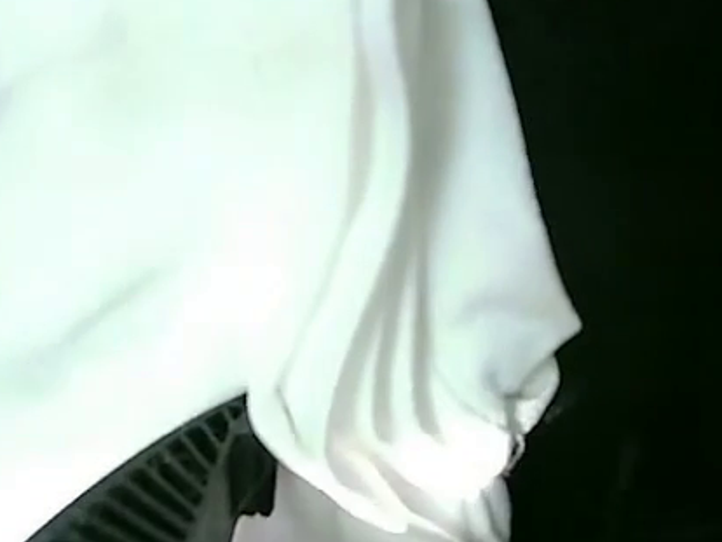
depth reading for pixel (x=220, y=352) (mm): 123
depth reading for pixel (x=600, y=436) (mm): 123
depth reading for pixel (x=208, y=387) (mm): 122
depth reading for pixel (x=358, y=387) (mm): 119
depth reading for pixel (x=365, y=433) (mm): 121
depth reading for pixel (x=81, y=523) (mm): 95
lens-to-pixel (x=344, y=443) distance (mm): 120
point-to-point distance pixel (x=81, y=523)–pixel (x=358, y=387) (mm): 44
